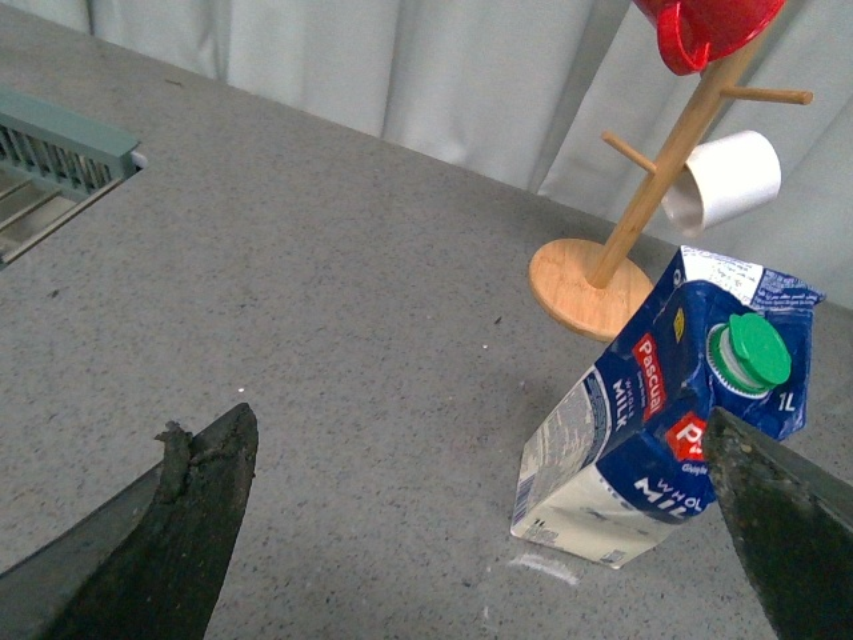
Identify whether the end effector should move up or down in the wrist image to point at the milk carton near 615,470.
down

Would you say the cup near 729,176 is less than 0.2 meters from the gripper's fingertips? Answer yes or no.
no

Which direction, up or down in its own view, must the hand go to point right at the red mug?
up

what is distance of the milk carton to the camera
In m, please.
0.251 meters

In image terms, is the red mug left of the end effector? Answer yes or no.
no

How far ahead along the tool axis is the red mug from the TCP? In m, please.
0.279 meters

